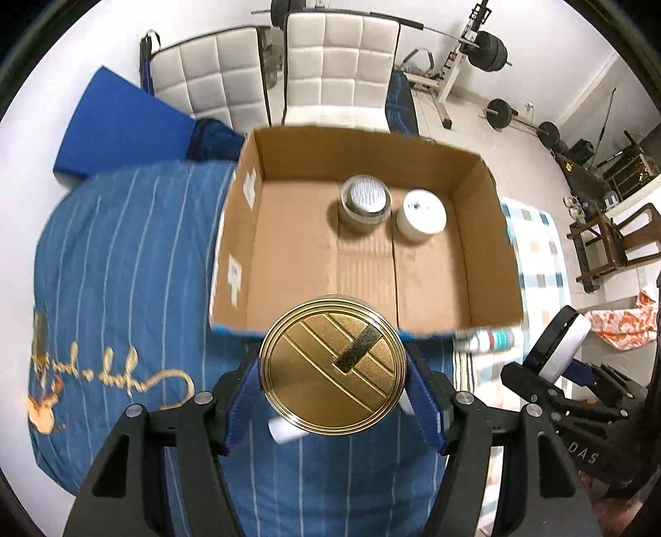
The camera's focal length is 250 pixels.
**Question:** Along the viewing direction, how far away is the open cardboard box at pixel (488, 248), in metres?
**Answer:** 0.298 metres

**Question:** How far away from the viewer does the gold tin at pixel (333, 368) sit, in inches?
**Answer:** 3.7 inches

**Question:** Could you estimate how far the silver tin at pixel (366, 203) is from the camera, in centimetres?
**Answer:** 31.3 centimetres

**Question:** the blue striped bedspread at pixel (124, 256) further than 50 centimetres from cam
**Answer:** no

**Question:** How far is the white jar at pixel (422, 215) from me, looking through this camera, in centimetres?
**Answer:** 32.8 centimetres

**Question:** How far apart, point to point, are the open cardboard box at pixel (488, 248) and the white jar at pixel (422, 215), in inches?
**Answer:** 4.1 inches

